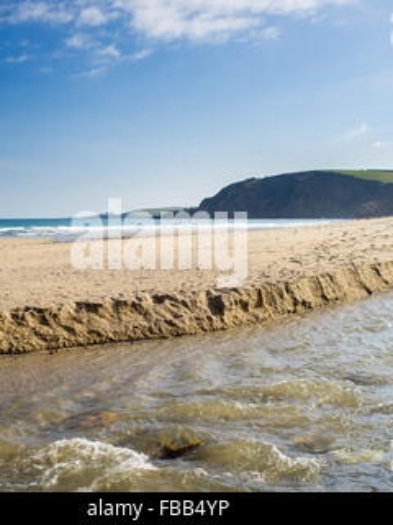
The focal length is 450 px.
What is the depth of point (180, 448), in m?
4.055
